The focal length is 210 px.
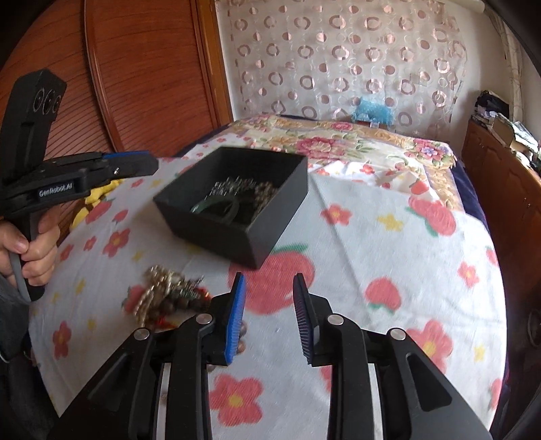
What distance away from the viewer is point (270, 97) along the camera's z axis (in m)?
1.85

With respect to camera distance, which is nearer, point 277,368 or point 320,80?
point 277,368

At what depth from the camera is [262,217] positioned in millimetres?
164

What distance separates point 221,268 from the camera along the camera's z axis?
195 millimetres

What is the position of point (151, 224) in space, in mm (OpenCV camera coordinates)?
(-164, -5, 258)

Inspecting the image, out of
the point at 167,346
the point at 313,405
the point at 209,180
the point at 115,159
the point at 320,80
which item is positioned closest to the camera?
the point at 167,346

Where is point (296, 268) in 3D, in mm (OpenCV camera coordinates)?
(24, 37, 186)

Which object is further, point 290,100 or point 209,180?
point 290,100

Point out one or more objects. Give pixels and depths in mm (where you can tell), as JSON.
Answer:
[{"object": "green bangle", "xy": [219, 207]}, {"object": "silver hair comb", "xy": [229, 187], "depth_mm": 279}, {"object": "wooden wardrobe", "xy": [135, 68]}]

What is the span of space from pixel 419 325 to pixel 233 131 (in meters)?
1.25

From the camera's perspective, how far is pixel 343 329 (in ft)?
0.23

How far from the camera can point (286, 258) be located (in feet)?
0.64

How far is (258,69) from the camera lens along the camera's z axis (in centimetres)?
165.1

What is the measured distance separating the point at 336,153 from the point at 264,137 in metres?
0.43

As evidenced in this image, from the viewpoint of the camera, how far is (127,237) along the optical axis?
0.25 metres

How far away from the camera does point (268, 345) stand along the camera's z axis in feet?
0.46

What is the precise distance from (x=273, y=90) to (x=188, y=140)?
4.004 ft

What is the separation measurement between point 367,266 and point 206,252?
0.531 feet
